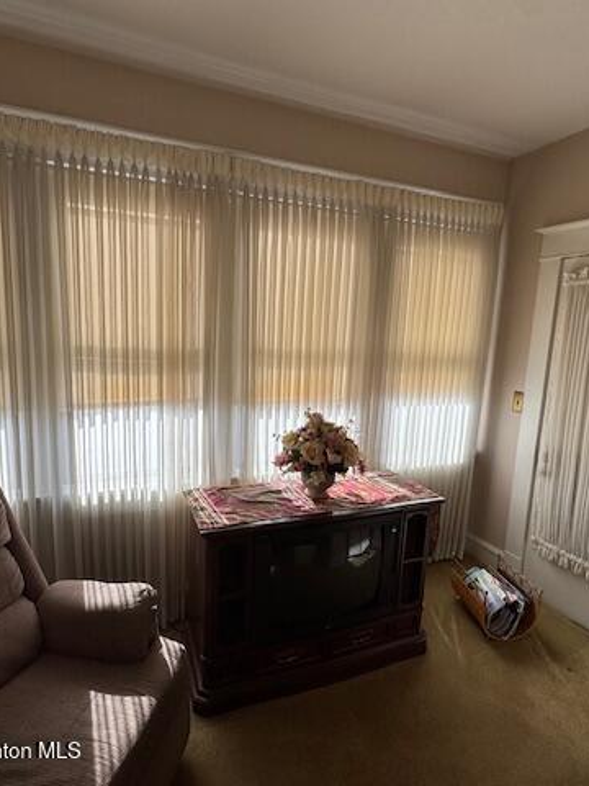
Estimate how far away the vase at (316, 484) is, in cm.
211.7
